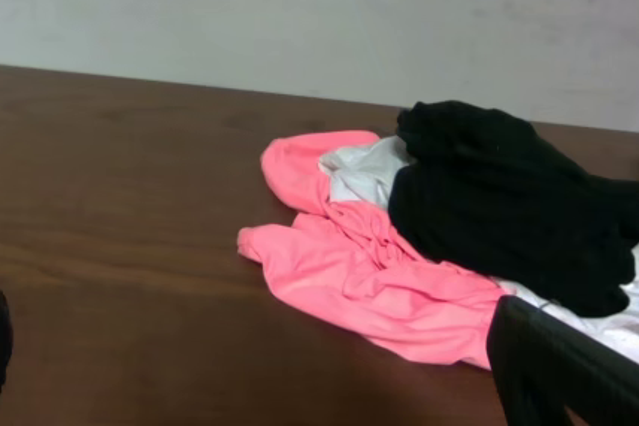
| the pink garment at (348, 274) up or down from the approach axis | down |
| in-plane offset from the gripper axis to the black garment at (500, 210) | 6 inches to the right, 4 inches down |
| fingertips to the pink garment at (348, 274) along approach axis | 7 inches |
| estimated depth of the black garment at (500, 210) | 13 inches |
